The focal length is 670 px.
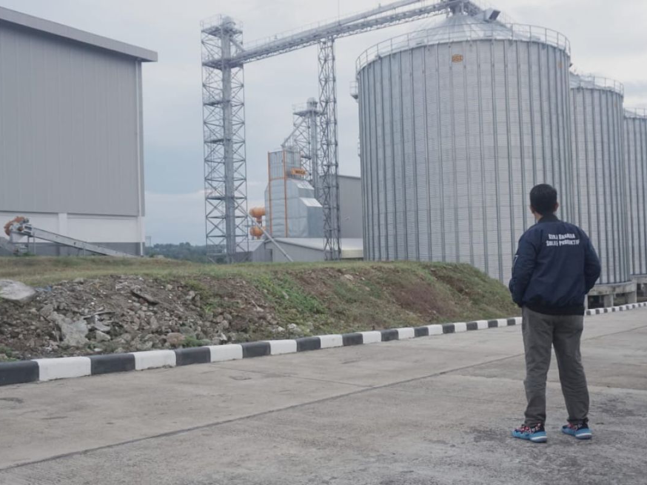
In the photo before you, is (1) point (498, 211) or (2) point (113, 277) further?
(1) point (498, 211)

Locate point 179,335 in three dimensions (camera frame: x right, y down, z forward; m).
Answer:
(-1.87, 1.21, 8.72)

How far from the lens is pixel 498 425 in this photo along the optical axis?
460cm

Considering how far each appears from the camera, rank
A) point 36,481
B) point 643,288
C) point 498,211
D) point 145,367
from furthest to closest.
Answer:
point 643,288
point 498,211
point 145,367
point 36,481

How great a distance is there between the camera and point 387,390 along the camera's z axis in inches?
240

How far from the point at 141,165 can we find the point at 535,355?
26803mm

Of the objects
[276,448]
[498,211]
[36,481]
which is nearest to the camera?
[36,481]

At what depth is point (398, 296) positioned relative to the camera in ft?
47.9

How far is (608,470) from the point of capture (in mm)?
3546

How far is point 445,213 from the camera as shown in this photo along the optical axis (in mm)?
26000

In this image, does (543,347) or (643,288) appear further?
(643,288)

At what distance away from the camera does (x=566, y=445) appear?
4.07 metres

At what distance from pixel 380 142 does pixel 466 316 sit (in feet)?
46.2

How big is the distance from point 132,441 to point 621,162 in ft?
125

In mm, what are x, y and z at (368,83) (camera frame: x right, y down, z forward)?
(1946, -6906, 29003)

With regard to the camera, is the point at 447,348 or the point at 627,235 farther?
the point at 627,235

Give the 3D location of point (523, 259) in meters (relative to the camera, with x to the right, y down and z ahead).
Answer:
(1.28, 0.11, 4.27)

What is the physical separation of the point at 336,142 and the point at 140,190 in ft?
49.5

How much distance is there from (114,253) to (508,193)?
610 inches

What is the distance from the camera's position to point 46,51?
1001 inches

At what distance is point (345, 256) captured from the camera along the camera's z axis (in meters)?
38.4

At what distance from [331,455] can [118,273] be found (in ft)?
23.5

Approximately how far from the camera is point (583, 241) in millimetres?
4371
